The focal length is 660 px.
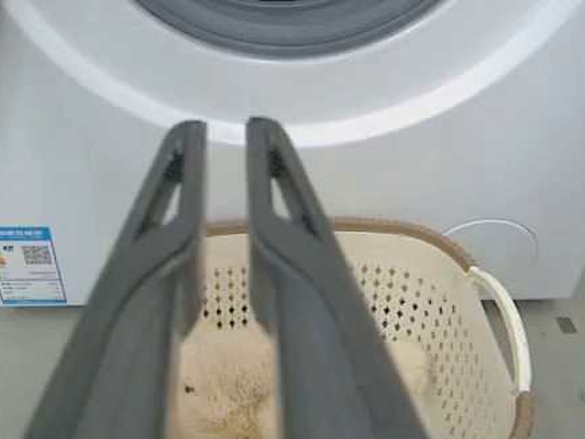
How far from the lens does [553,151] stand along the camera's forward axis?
587mm

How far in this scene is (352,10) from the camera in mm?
511

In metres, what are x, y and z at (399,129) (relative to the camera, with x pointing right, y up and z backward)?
(0.089, 0.076, -0.559)

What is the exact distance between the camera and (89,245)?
0.633m

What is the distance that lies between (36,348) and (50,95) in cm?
30.0

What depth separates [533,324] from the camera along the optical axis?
745mm

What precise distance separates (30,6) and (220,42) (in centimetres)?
15.2

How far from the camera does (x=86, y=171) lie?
573mm

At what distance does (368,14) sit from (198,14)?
136mm

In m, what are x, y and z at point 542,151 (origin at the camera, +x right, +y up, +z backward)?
(0.217, 0.059, -0.586)

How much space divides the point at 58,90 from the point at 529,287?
50.4 cm

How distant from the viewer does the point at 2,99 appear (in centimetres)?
51.6

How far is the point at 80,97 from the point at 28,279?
0.763 ft

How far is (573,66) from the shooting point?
0.527 m

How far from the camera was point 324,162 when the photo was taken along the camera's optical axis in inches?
22.71

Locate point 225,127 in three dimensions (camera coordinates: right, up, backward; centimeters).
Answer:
(-5.9, 7.8, -56.1)

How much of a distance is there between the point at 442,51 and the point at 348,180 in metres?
0.140

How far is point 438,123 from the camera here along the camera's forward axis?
0.558 meters
